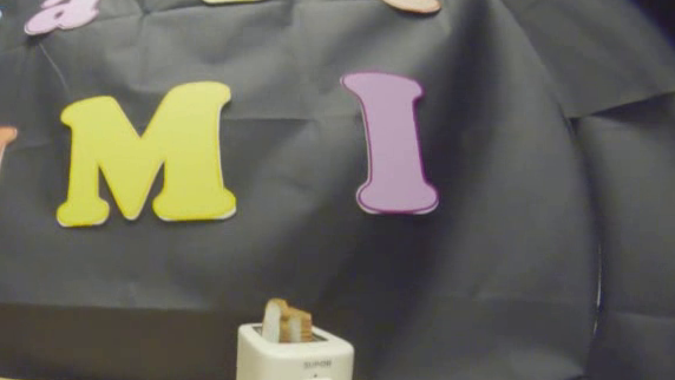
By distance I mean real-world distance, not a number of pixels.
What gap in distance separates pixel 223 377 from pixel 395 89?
2.346ft

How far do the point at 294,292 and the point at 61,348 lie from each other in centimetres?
46.7

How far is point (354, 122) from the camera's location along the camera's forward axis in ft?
2.426

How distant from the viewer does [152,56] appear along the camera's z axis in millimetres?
770

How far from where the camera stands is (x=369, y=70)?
79.3 cm

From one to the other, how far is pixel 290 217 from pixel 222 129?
22.8cm

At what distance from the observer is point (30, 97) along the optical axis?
2.342ft

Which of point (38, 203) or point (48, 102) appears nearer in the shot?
point (38, 203)

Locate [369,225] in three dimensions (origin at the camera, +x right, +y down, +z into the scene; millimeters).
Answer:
(57, 68, 692)

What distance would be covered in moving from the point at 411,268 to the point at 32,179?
77.3 cm

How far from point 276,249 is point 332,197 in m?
0.142

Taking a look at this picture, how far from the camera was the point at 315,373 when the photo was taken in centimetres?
40.6

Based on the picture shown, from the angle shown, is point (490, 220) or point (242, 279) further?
point (490, 220)

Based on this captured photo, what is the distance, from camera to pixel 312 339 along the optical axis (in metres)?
0.478

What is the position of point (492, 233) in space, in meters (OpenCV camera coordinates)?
(0.308, 0.065, 0.727)

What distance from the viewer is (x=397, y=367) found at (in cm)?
65.1

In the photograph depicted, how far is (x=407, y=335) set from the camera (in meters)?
0.666

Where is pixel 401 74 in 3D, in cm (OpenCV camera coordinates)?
(15.5, -28.0, 79.6)

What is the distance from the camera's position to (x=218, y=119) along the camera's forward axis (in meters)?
0.714

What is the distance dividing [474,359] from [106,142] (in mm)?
852

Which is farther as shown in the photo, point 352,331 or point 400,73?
point 400,73
